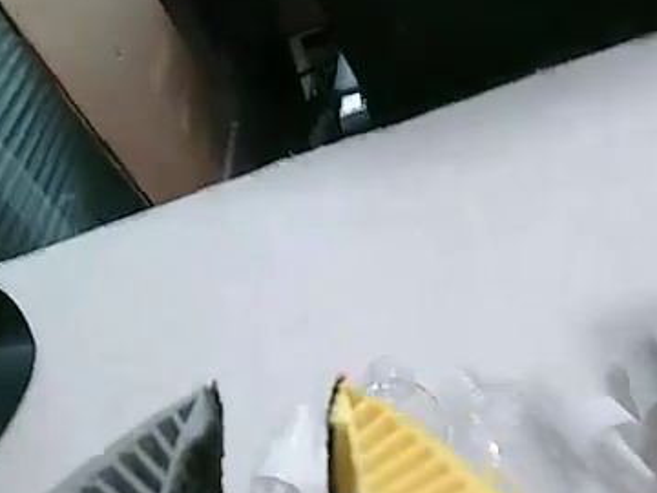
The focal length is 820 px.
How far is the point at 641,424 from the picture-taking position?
0.981ft

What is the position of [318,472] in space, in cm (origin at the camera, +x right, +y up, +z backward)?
(-0.4, -9.3, -33.9)

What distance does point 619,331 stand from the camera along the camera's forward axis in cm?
33.2

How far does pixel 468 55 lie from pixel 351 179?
0.874 feet

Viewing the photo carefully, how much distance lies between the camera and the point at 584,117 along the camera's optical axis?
0.435 metres

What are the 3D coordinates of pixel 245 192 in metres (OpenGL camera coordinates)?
(-0.052, 0.034, -0.510)

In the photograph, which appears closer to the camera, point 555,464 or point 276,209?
point 555,464

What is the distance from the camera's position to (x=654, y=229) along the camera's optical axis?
0.364m

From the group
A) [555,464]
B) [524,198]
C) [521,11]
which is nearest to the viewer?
[555,464]

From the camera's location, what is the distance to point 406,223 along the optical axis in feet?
1.411

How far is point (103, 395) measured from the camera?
0.423 m

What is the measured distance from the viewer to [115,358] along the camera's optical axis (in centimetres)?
44.1

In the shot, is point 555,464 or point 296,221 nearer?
point 555,464

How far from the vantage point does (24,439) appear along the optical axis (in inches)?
16.61

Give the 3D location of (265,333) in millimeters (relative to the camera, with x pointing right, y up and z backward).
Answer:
(-32, -43, -410)

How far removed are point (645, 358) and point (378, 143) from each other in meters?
0.222

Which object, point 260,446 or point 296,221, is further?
point 296,221

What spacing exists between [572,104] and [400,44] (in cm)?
26.8

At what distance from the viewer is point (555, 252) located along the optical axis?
376 millimetres

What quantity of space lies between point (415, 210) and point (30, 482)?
237 mm

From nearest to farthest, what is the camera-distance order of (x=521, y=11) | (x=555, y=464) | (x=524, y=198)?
(x=555, y=464) → (x=524, y=198) → (x=521, y=11)

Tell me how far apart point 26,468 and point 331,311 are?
0.565 ft

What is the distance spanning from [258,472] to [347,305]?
0.099 m
